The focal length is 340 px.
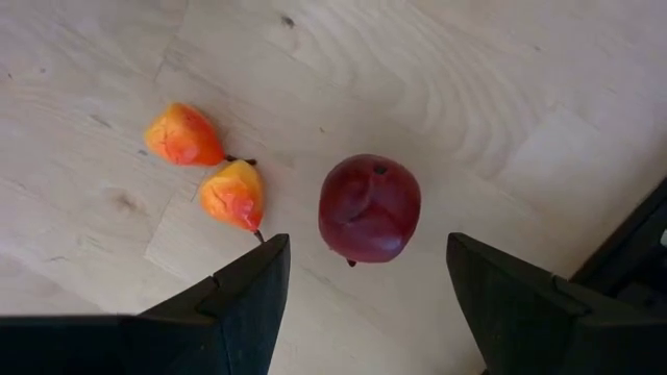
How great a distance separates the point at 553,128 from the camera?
0.16 m

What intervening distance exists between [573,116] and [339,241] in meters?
0.12

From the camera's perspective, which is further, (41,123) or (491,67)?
(41,123)

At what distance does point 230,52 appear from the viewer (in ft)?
0.53

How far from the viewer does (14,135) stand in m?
0.18

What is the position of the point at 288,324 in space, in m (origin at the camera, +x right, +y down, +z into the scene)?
(-0.028, 0.081, 0.201)

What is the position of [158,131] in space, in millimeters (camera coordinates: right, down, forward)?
(-77, -25, 147)

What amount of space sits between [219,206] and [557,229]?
16.8 cm

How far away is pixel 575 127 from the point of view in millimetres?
156

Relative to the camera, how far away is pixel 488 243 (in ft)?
0.57

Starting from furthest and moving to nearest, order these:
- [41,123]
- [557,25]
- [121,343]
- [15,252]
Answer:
[15,252] → [41,123] → [557,25] → [121,343]

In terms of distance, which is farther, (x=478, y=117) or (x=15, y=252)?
(x=15, y=252)

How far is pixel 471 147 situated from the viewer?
16.3 cm

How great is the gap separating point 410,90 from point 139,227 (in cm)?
16.6

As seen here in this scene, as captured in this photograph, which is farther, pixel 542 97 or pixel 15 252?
pixel 15 252

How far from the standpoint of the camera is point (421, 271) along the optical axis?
18.5cm

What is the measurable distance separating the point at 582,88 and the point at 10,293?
343 mm

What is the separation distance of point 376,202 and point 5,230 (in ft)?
0.73

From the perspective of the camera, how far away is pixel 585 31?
14.6 centimetres

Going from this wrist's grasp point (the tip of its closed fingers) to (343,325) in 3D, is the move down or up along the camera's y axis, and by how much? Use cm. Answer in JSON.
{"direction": "down", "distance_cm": 6.2}

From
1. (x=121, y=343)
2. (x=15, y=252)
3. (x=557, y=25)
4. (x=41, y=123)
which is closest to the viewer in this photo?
(x=121, y=343)

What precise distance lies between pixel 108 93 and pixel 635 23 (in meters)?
0.25

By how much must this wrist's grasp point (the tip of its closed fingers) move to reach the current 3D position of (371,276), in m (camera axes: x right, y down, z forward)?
(0.010, 0.031, 0.079)

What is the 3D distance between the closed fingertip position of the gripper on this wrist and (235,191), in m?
0.07

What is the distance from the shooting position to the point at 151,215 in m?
0.19

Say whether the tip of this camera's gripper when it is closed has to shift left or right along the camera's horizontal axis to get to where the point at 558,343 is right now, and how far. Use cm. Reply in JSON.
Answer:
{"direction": "right", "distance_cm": 3.0}

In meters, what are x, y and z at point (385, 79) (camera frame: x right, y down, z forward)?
(0.024, -0.052, 0.159)
